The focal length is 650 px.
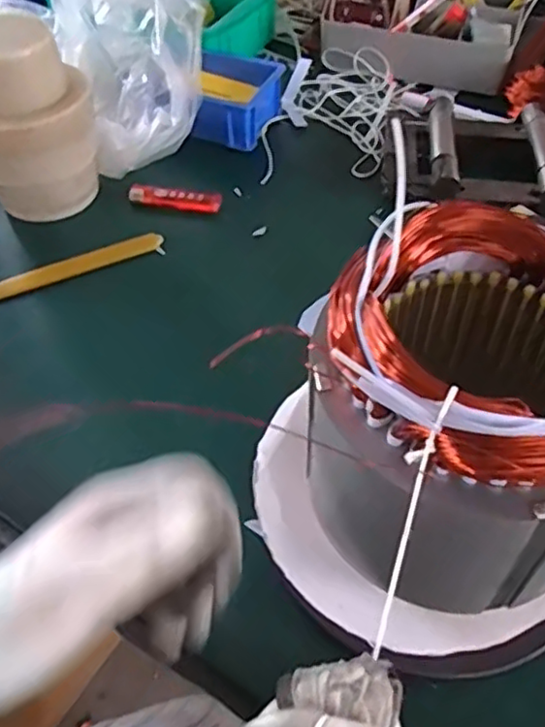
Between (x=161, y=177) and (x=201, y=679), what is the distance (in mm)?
458

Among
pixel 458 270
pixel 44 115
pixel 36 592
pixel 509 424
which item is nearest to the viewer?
pixel 509 424

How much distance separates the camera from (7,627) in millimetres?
259

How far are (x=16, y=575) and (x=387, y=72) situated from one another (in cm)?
66.7

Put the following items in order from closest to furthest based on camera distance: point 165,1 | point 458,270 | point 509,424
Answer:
point 509,424, point 458,270, point 165,1

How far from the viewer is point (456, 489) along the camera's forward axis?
0.259 m

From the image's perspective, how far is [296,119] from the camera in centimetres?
69.4

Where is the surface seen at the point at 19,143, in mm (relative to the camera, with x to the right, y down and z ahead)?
(-206, -180, 528)

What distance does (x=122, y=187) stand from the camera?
62.6cm

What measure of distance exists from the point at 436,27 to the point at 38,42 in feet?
1.444

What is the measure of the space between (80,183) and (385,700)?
49.5 cm

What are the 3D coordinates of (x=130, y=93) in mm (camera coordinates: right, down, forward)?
(-137, -261, 616)

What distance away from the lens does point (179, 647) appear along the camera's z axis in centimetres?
32.0

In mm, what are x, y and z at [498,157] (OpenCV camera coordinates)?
(232, -211, 642)

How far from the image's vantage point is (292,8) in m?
0.812

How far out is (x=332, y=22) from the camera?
0.738 m

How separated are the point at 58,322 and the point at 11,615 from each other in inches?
12.05

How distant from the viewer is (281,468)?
1.341ft

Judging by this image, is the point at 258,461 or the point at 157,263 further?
the point at 157,263

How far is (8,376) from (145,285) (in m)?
0.130

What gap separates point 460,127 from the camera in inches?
24.83

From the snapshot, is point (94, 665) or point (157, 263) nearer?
point (157, 263)

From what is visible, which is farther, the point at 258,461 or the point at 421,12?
the point at 421,12
